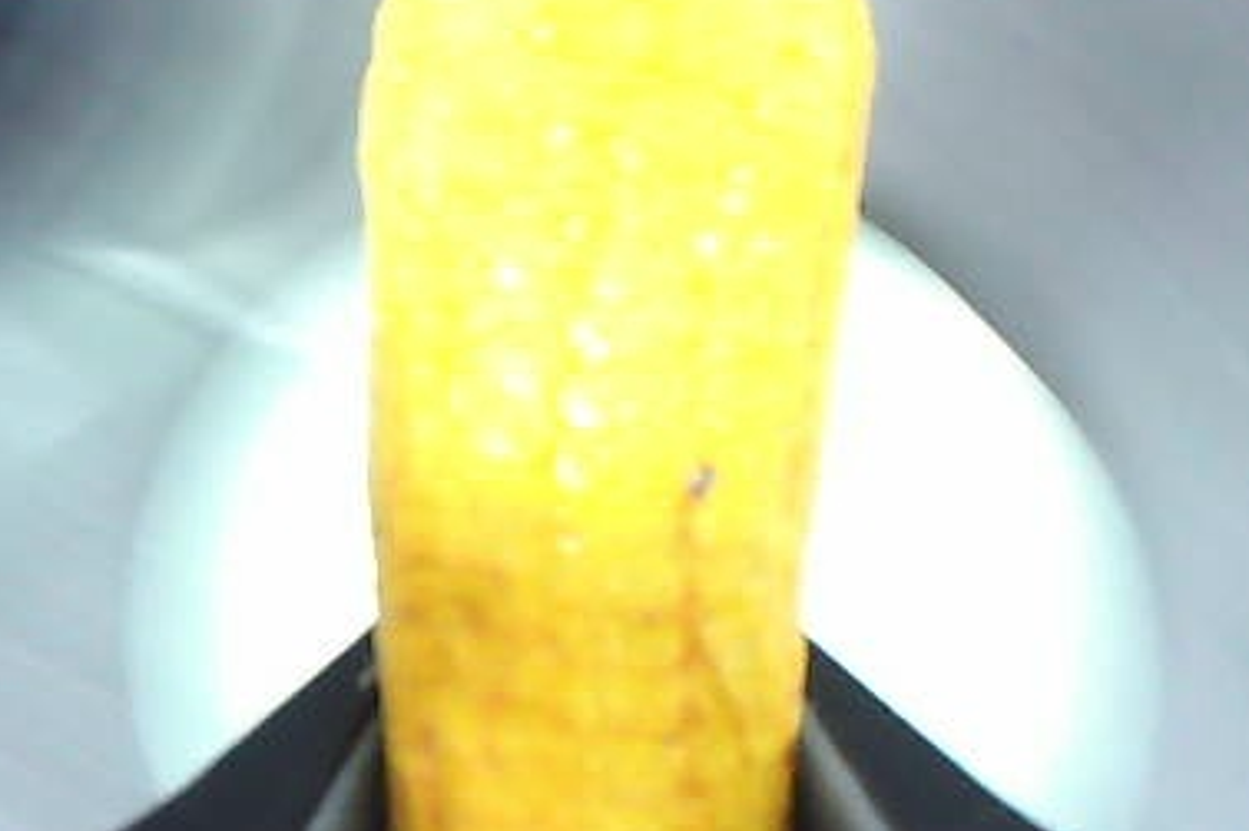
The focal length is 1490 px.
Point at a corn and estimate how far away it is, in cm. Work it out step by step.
Position in the image: (607, 438)
Edges: (371, 493), (808, 520)
Size in the image = sqrt((808 - 371)**2 + (520 - 493)**2) = 438 px
Actual size ~ 3.0 cm
Depth = focal length * actual size / size in the image = 1490 * 3.0 / 438 = 10.2 cm
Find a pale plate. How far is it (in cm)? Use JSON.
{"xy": [1008, 541], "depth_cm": 34.5}
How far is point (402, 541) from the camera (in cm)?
10.0
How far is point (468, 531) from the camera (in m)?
0.10
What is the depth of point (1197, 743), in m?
0.36
